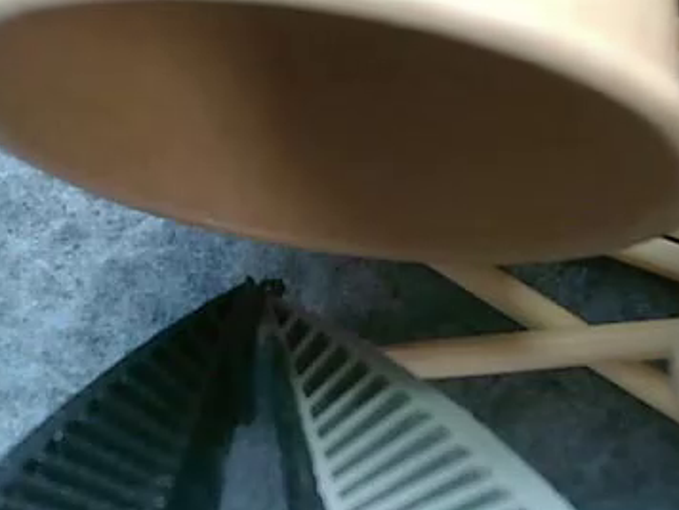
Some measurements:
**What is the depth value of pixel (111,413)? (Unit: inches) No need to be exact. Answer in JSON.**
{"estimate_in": 4}

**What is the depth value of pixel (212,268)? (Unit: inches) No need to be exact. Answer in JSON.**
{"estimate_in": 5}

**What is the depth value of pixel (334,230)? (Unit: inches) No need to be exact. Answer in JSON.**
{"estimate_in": 4}

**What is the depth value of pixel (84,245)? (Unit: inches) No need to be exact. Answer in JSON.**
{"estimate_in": 5}

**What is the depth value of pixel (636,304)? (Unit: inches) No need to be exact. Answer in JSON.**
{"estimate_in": 5}

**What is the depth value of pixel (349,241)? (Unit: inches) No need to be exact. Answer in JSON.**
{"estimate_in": 4}

